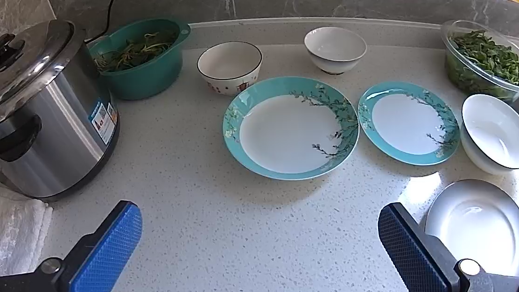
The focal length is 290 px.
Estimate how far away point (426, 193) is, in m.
0.344
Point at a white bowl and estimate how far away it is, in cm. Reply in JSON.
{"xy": [227, 67], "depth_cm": 51.4}
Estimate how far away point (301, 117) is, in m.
0.444
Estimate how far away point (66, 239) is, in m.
0.333
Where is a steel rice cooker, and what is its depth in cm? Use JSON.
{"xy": [36, 107], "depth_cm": 27.2}
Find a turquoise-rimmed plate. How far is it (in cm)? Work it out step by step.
Pixel: (287, 128)
Endpoints: (222, 128), (358, 128)
Span in the image = 358 - 222 = 136 px
Actual span ≈ 19.6 cm
Distance = focal length · actual span / span in the image = 290 · 19.6 / 136 = 41.8 cm
